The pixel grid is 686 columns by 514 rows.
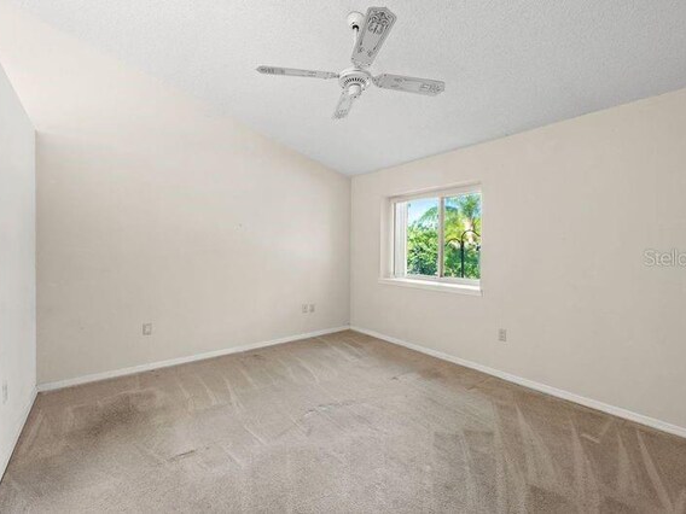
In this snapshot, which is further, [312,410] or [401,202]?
[401,202]

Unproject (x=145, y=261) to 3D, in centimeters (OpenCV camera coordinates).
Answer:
(-199, 4, 345)

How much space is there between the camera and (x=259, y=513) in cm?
163

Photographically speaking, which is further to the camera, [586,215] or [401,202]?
[401,202]

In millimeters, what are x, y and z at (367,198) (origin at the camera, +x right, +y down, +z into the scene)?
(359, -841, 4837)

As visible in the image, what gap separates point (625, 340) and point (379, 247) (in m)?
2.80

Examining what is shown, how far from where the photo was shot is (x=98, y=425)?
2428 millimetres

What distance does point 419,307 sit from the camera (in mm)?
4097

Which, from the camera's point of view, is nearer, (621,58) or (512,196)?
(621,58)

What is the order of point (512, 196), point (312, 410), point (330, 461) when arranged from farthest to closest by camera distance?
1. point (512, 196)
2. point (312, 410)
3. point (330, 461)

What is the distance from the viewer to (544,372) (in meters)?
2.95

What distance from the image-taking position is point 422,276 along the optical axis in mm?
4442

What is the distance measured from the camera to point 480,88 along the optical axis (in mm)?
2551

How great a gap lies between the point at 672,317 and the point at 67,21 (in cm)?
515

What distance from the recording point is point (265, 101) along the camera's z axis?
3.38m

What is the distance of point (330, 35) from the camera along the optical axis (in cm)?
233

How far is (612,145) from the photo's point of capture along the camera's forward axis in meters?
2.55

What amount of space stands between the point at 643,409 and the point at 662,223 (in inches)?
52.9

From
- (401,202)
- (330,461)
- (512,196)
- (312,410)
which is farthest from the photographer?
(401,202)

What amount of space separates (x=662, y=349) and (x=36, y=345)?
193 inches

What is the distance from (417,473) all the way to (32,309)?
3.18 m

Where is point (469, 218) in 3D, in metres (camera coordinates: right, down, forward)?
(1.45, -0.44, 3.84)

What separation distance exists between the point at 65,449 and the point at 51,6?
3.26m
